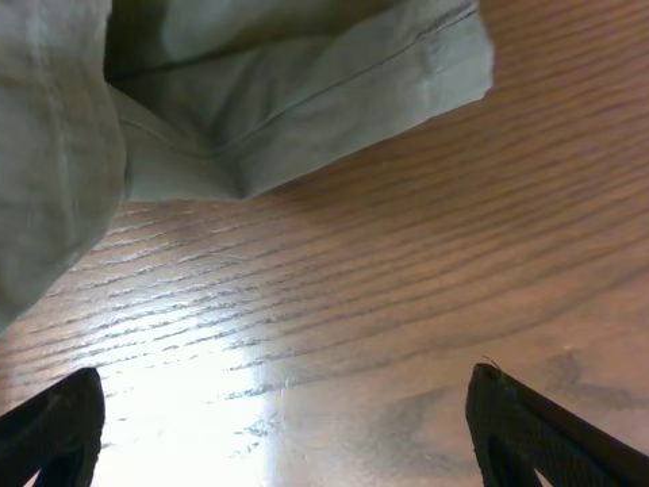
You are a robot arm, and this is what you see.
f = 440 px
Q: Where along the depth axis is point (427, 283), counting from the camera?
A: 17.4 cm
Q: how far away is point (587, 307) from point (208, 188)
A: 15.8 cm
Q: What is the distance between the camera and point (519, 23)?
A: 16.4 cm
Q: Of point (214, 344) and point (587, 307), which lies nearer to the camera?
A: point (214, 344)
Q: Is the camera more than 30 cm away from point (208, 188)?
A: no
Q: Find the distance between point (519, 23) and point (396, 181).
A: 7.2 cm
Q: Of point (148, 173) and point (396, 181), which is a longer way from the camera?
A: point (396, 181)
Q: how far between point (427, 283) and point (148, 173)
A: 11.0 cm
